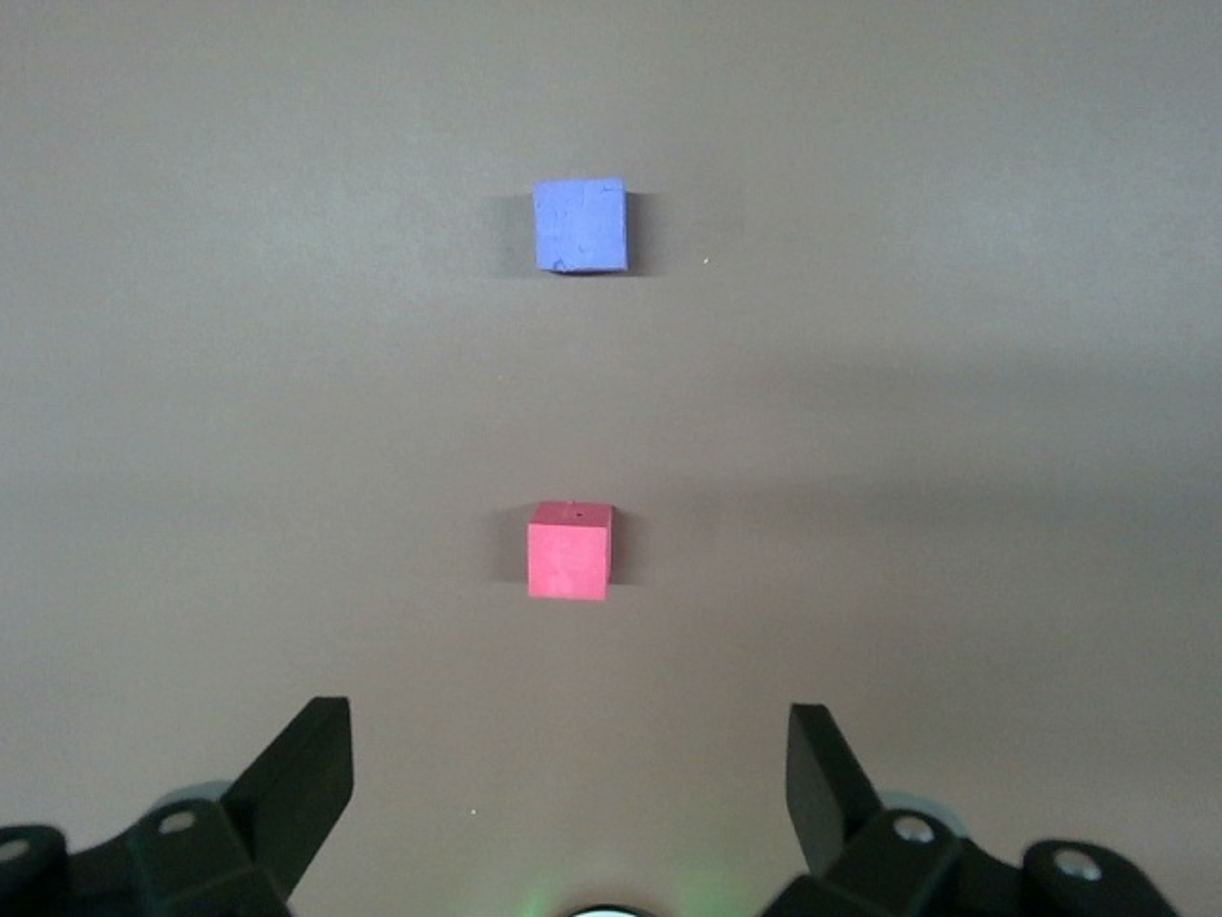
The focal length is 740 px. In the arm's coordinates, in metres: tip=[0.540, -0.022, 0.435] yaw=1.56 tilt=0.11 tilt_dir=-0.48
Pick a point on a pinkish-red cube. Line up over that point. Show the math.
Pinkish-red cube: at (569, 533)
Going straight down, the gripper lands at: (632, 441)
Offset right in the picture ≈ -0.045 m
Offset up in the picture ≈ -0.062 m
Picture right, in the arm's axes = (cos(yaw), sin(yaw)) = (cos(1.56), sin(1.56)) = (0.011, 1.000)
Picture up, in the arm's axes = (-sin(yaw), cos(yaw)) = (-1.000, 0.011)
Move = offset right · picture right + offset up · picture up = -0.045 · (0.011, 1.000) + (-0.062) · (-1.000, 0.011) = (0.062, -0.046) m
Goal = tip + move = (0.540, -0.022) + (0.062, -0.046) = (0.602, -0.068) m
Length of the move = √(0.062² + (-0.046)²) = 0.077 m
Lined up before moving (within 0.02 m)? 0.077 ≥ 0.02, so no
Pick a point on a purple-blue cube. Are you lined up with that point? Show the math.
Purple-blue cube: at (583, 211)
Going straight down, the gripper lands at: (632, 441)
Offset right in the picture ≈ -0.028 m
Offset up in the picture ≈ 0.168 m
Picture right, in the arm's axes = (cos(yaw), sin(yaw)) = (cos(1.56), sin(1.56)) = (0.011, 1.000)
Picture up, in the arm's axes = (-sin(yaw), cos(yaw)) = (-1.000, 0.011)
Move = offset right · picture right + offset up · picture up = -0.028 · (0.011, 1.000) + 0.168 · (-1.000, 0.011) = (-0.168, -0.026) m
Goal = tip + move = (0.540, -0.022) + (-0.168, -0.026) = (0.372, -0.048) m
Length of the move = √((-0.168)² + (-0.026)²) = 0.170 m
Lined up (within 0.02 m)? 0.170 ≥ 0.02, so no
